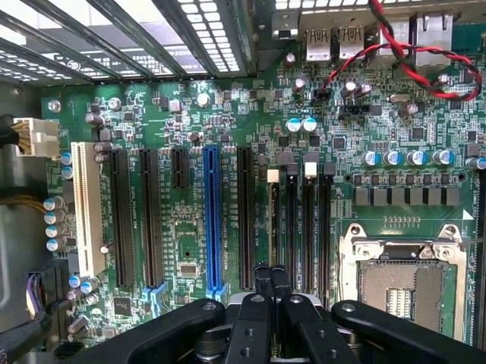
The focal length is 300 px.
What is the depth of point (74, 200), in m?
0.20
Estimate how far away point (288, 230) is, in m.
0.19
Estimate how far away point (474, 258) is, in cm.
18.0
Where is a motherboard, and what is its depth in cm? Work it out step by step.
Location: (187, 182)
Endpoints: (51, 197), (481, 193)
Size in pixels = √((481 - 51)² + (197 - 193)²) = 430 px
Actual size ≈ 27.0 cm
Depth = focal length · actual size / size in pixels = 300 · 27.0 / 430 = 18.8 cm
